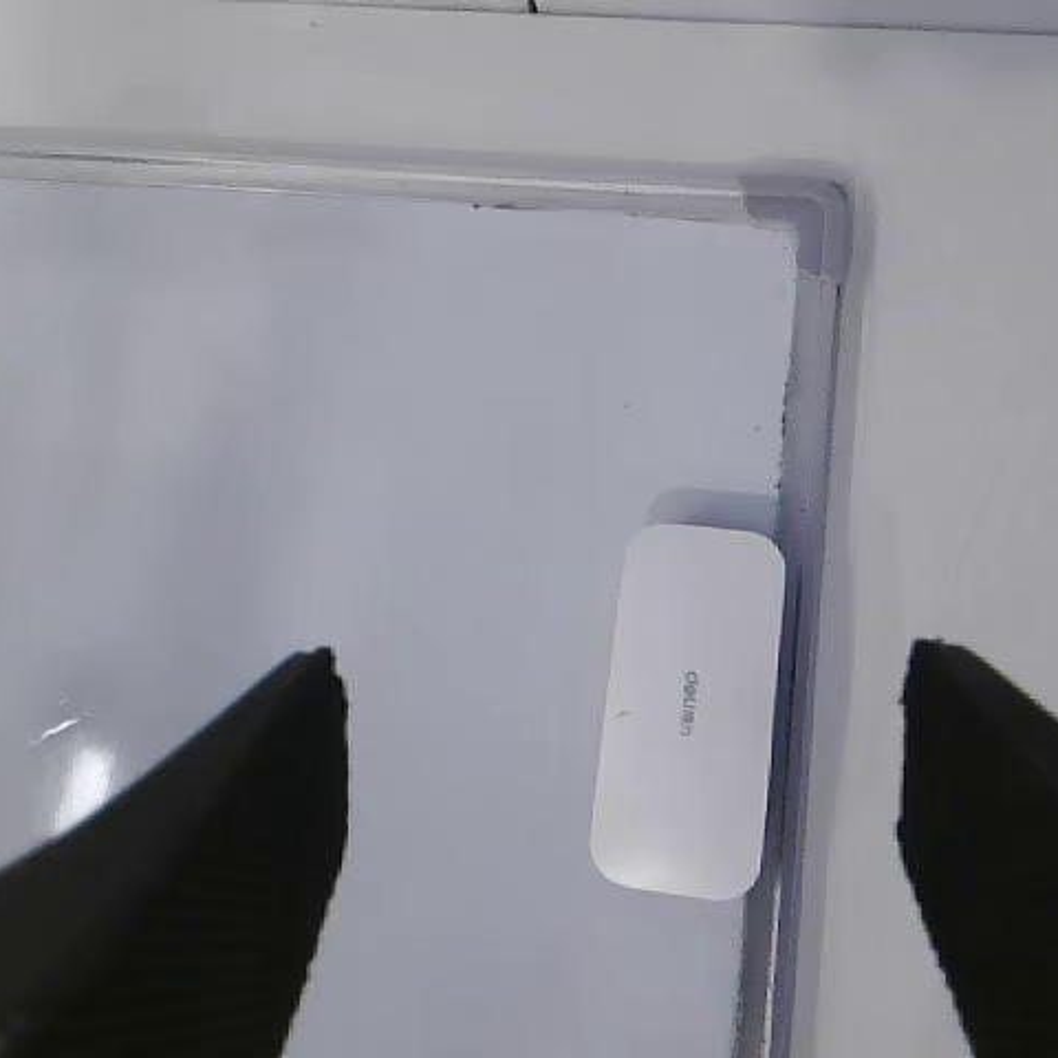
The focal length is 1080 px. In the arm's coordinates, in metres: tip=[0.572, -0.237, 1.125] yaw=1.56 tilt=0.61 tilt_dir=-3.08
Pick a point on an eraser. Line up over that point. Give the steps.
Eraser: at (688, 710)
Spot straight below the gripper: (645, 698)
Gap right in the picture ≈ 0.016 m
Gap up in the picture ≈ -0.005 m
Picture right, in the arm's axes = (cos(yaw), sin(yaw)) = (cos(1.56), sin(1.56)) = (0.011, 1.000)
Picture up, in the arm's axes = (-sin(yaw), cos(yaw)) = (-1.000, 0.011)
Move = gap right · picture right + gap up · picture up = 0.016 · (0.011, 1.000) + (-0.005) · (-1.000, 0.011) = (0.005, 0.016) m
Goal = tip + move = (0.572, -0.237) + (0.005, 0.016) = (0.577, -0.221) m
Distance to move = √(0.005² + 0.016²) = 0.017 m
Lined up before the move (within 0.02 m)? 0.017 < 0.02, so yes
